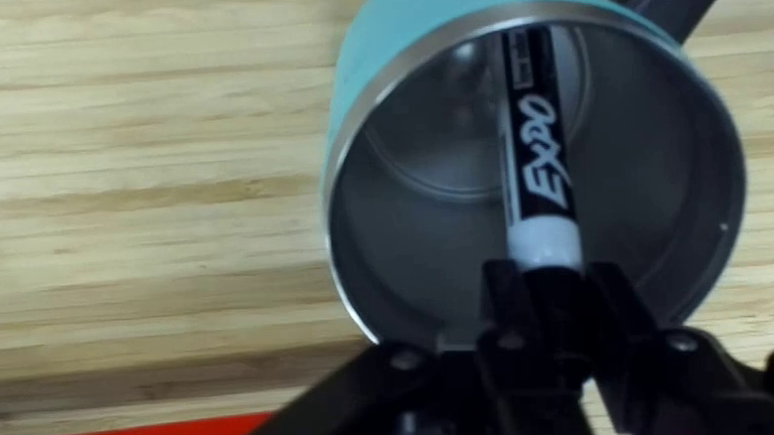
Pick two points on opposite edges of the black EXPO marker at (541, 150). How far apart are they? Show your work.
Physical span ≈ 1.5 cm
Edge pixels: (502, 155), (565, 148)
Span in the image = √((565 - 502)² + (155 - 148)²) = 63 px
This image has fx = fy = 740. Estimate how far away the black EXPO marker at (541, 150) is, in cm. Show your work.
Distance from the camera = focal length · physical span / span in the image = 740 · 1.5 / 63 = 17.6 cm
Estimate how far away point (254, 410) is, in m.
0.314
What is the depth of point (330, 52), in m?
0.249
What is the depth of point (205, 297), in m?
0.289
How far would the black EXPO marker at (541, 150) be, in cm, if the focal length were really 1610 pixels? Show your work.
Distance from the camera = focal length · physical span / span in the image = 1610 · 1.5 / 63 = 38.3 cm
